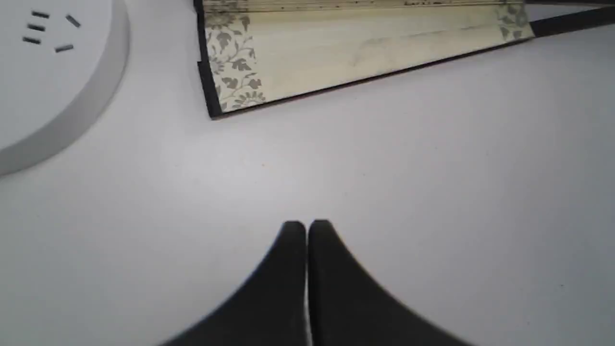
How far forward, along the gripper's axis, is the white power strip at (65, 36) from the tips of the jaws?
9.8 cm
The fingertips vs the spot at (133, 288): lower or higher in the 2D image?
higher
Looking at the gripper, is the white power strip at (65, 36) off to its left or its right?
left
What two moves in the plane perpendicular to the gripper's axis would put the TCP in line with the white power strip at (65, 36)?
10.7 cm left, then 4.9 cm up
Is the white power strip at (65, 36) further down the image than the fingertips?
no
